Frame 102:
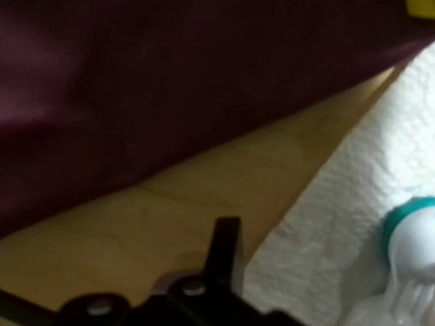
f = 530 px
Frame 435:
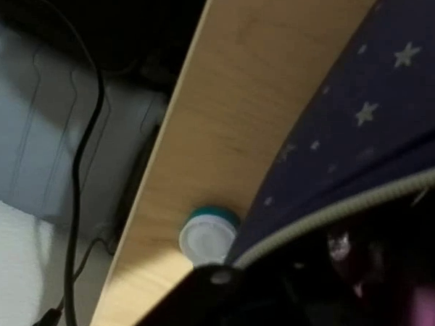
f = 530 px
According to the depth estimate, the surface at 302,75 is 0.224 metres from the camera.
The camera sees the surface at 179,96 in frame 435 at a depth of 0.240 metres.
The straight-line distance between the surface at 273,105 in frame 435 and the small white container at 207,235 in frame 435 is 0.072 metres.
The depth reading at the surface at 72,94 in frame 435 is 0.903 metres.
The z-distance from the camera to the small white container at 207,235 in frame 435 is 0.260 metres.
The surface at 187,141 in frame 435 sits 0.252 metres from the camera.
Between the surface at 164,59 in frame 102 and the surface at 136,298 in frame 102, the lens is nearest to the surface at 164,59 in frame 102.
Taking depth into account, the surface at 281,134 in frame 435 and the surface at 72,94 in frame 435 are 0.719 metres apart.
